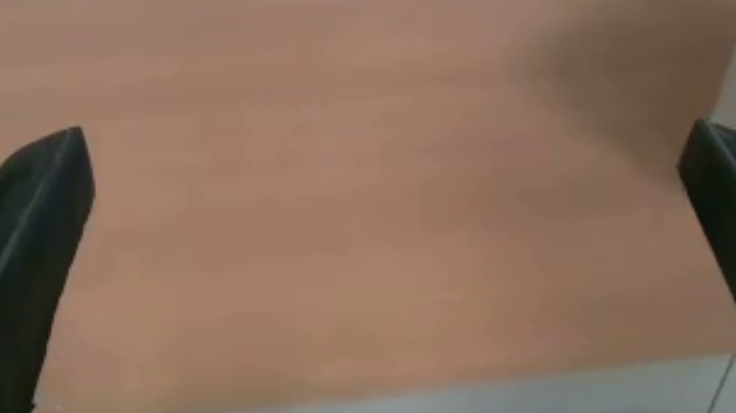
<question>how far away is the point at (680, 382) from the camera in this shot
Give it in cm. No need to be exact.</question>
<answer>~43 cm.</answer>
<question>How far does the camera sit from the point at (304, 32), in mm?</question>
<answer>~621 mm.</answer>
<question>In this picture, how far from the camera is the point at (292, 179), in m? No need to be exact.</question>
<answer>~0.48 m.</answer>
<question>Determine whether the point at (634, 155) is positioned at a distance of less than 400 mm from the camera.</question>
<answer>No.</answer>
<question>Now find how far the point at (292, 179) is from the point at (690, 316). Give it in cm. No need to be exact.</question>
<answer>~23 cm.</answer>
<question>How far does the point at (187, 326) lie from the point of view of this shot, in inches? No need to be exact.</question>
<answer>~16 in.</answer>
